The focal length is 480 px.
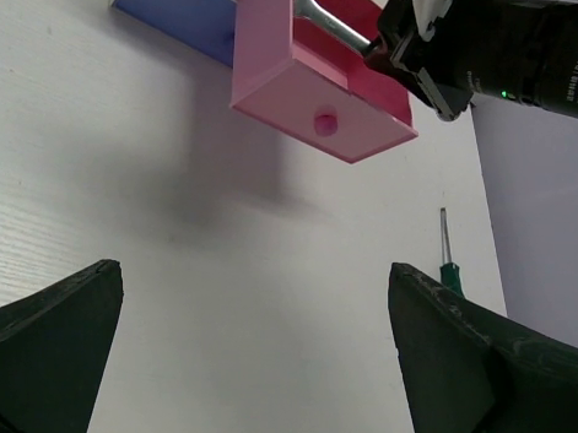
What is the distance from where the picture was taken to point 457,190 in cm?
81.8

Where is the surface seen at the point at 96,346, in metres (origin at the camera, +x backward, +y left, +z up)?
(-0.127, 0.052, -0.035)

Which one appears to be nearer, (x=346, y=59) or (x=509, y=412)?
(x=509, y=412)

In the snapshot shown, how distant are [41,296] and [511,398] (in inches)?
3.84

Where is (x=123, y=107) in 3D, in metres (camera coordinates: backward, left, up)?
(-0.401, 0.140, 0.092)

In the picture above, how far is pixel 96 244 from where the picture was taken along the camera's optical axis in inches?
13.80

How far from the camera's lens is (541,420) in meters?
0.065

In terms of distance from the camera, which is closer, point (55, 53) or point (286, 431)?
point (55, 53)

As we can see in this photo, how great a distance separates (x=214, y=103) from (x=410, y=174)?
13.97 inches

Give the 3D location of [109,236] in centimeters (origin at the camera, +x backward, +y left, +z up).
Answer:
(-36.0, 13.6, -1.5)

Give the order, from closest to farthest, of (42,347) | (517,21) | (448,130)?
(42,347) → (517,21) → (448,130)

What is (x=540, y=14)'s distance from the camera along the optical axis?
25.8 cm

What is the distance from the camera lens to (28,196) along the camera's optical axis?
0.326m

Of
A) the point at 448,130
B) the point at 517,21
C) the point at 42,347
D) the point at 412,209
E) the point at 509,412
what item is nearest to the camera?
the point at 509,412

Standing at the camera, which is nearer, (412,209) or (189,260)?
(189,260)

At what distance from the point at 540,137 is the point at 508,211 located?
0.153m

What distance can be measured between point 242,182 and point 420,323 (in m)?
0.369

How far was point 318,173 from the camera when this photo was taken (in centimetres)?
56.3

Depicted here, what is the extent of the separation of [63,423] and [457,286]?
0.643 metres

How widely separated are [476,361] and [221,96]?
0.441 metres

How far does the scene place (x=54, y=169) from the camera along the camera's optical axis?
34.4cm

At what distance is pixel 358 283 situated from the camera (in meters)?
0.558

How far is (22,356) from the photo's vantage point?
90 millimetres
